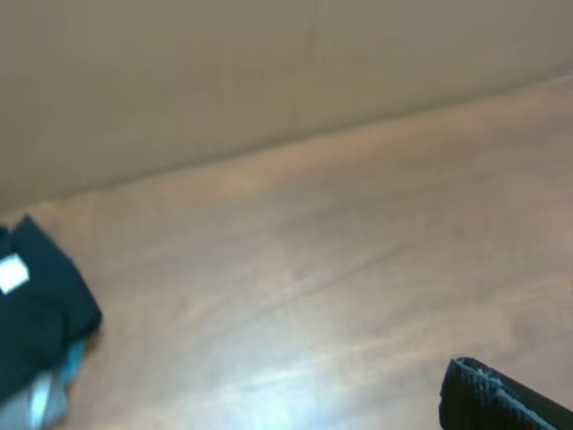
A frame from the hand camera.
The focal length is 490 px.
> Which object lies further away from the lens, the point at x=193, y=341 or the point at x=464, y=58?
The point at x=464, y=58
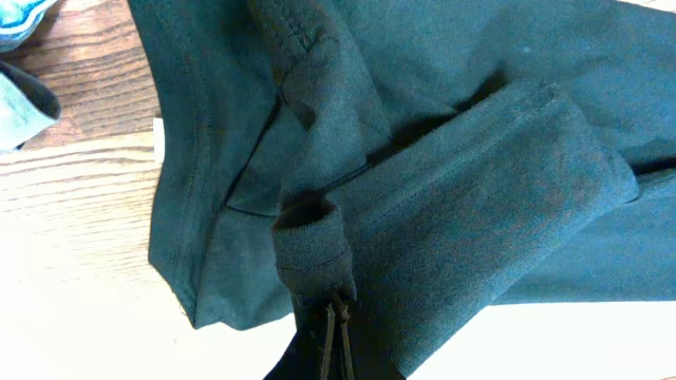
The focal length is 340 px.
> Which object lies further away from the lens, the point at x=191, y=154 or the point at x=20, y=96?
The point at x=191, y=154
